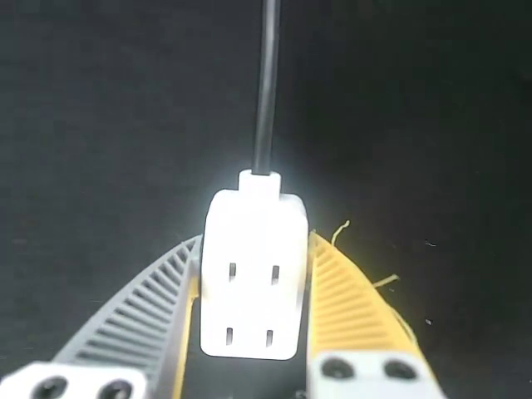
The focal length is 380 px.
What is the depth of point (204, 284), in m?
0.119
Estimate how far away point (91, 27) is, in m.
0.144
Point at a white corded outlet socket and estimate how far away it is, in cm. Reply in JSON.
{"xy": [253, 261], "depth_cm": 11.6}
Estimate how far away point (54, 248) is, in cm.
18.9
